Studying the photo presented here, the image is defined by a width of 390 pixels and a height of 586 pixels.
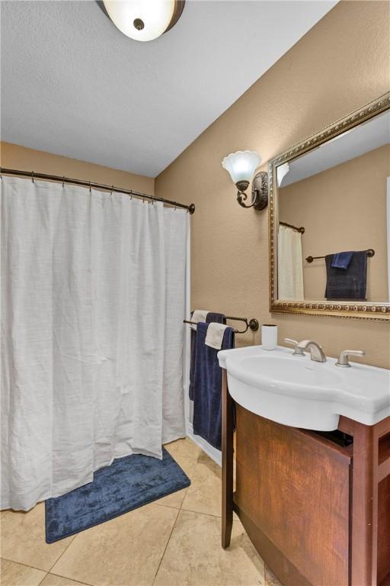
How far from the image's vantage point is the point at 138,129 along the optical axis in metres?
1.86

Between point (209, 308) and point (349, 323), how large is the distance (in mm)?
991

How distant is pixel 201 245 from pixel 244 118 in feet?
2.77

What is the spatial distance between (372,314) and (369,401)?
1.38ft

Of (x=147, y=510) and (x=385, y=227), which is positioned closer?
(x=385, y=227)

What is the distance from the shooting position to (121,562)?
1097 millimetres

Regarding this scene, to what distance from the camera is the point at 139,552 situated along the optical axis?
1142 millimetres

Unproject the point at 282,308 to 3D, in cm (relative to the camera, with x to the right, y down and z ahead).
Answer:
(45, 8, 129)

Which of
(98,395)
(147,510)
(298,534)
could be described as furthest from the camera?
(98,395)

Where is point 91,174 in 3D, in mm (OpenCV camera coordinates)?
(-970, -1113, 2383)

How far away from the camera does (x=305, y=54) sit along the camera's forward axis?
1.20 metres

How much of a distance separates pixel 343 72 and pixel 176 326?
1675mm

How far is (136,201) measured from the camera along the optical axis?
177cm

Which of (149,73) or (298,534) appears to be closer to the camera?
(298,534)

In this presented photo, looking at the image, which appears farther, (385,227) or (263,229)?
(263,229)

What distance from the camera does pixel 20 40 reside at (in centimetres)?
122

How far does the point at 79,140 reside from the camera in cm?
200

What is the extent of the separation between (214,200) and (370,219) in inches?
42.1

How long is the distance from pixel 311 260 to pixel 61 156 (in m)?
2.28

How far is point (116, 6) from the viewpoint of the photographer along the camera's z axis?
1030 millimetres

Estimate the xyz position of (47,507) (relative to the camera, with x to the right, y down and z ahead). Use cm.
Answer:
(-81, 118, 140)

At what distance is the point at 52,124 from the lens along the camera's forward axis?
181cm

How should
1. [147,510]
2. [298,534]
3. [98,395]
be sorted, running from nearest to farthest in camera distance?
[298,534] < [147,510] < [98,395]
